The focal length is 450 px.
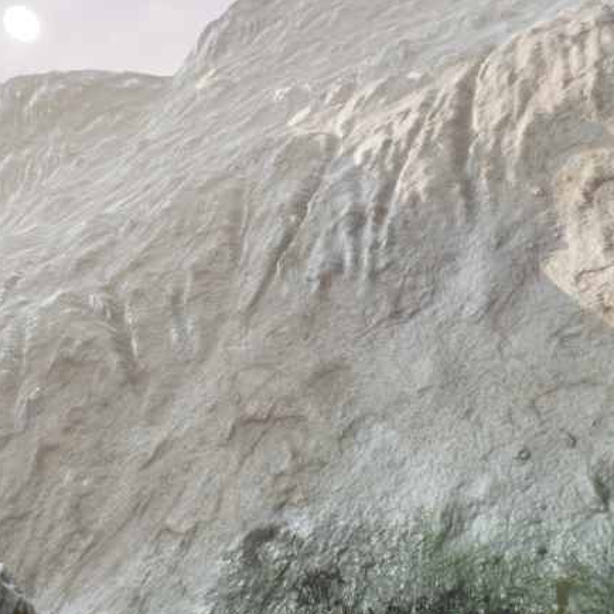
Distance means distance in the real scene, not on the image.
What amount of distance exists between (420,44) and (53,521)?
52932 mm

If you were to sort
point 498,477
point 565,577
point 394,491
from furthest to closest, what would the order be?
1. point 394,491
2. point 498,477
3. point 565,577

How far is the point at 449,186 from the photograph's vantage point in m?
25.0

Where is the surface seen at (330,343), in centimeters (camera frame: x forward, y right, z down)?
(2128, 109, 164)

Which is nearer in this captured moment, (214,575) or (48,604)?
(214,575)

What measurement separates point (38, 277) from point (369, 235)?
28.7 m

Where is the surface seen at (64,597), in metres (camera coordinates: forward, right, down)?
(16.12, -8.45, 10.07)

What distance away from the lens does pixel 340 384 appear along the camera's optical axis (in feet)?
63.6

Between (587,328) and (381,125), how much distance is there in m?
25.5

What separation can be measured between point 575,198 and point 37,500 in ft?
88.7

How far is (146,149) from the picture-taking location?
212ft

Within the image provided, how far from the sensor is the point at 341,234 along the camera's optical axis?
2621 cm

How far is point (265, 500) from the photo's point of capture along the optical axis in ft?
51.3

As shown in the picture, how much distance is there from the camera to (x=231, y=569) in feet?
46.1

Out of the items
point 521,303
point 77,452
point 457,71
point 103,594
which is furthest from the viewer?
point 457,71

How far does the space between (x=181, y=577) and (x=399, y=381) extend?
10.0 m

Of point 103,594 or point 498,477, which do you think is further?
point 103,594

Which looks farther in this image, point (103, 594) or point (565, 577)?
point (103, 594)

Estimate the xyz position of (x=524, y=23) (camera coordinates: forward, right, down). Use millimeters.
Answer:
(39954, 19576, -25666)

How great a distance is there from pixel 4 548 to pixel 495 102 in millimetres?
34497

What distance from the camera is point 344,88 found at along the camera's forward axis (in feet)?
159

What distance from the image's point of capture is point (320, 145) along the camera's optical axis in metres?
38.5

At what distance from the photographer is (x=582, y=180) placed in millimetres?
20377
